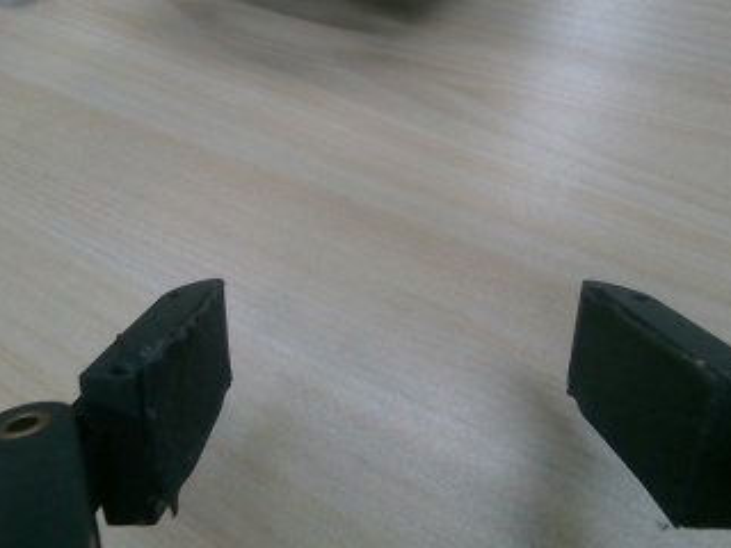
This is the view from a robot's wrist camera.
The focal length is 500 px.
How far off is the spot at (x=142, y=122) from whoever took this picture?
17.2 cm
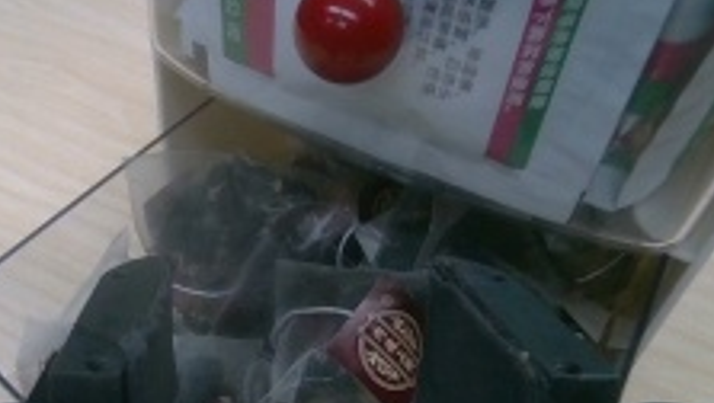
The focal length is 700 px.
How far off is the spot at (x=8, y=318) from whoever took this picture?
13.8 cm
